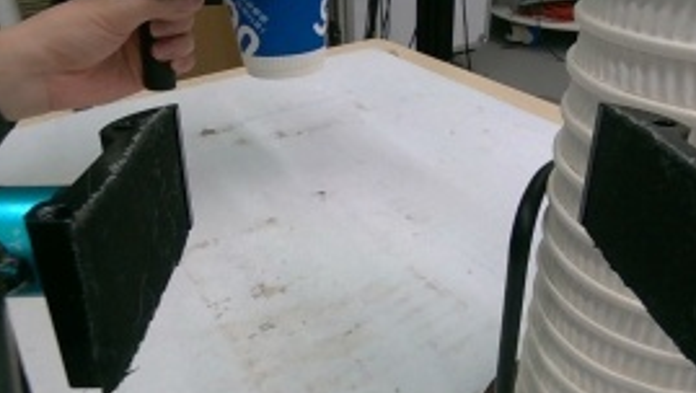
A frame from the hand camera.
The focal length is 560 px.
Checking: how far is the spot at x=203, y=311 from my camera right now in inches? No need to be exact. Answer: 13 inches.
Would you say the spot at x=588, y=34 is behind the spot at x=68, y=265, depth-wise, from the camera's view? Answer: Yes.
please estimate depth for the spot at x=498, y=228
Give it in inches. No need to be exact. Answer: 16 inches.
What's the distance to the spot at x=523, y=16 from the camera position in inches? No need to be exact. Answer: 122 inches.
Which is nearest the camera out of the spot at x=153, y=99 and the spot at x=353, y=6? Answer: The spot at x=153, y=99.
